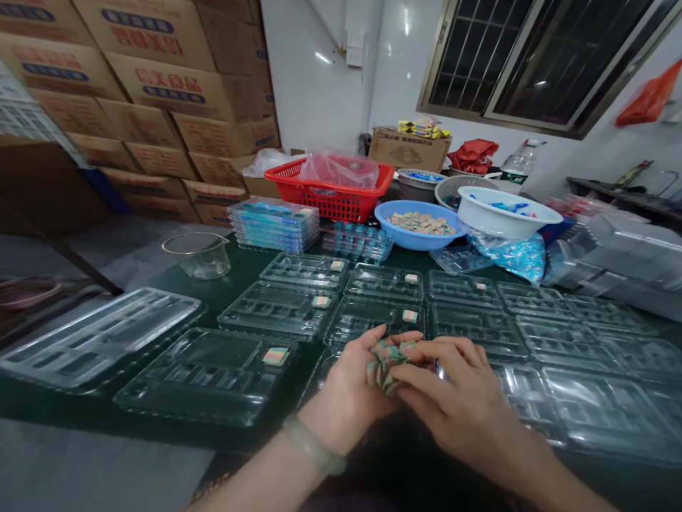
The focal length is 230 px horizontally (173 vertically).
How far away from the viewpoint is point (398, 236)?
0.554m

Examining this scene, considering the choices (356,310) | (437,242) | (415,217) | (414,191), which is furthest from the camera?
(414,191)

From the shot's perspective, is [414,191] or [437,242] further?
[414,191]

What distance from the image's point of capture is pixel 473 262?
0.583m

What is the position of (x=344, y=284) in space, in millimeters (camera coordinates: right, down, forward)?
(10, 72, 448)

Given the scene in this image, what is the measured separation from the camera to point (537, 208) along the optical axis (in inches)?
21.06

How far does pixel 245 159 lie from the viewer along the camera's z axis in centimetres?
139.6

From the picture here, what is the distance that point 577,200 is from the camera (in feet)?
2.382

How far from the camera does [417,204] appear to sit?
63.1 cm

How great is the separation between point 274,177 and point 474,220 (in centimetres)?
53.4

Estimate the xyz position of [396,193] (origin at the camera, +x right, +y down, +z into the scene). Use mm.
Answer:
(232, -349, 905)

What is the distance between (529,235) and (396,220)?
1.195ft

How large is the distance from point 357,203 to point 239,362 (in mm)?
540

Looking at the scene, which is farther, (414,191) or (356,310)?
(414,191)

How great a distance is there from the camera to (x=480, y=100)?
140.6 centimetres

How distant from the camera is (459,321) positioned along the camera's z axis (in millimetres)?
372

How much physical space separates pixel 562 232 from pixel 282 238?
79.7 centimetres

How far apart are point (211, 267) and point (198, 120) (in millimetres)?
1281

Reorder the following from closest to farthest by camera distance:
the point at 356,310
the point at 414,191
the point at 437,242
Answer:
the point at 356,310
the point at 437,242
the point at 414,191

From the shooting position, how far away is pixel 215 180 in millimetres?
1524

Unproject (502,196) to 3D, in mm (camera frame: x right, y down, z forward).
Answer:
(463, -232, 562)

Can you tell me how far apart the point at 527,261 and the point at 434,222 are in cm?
28.9
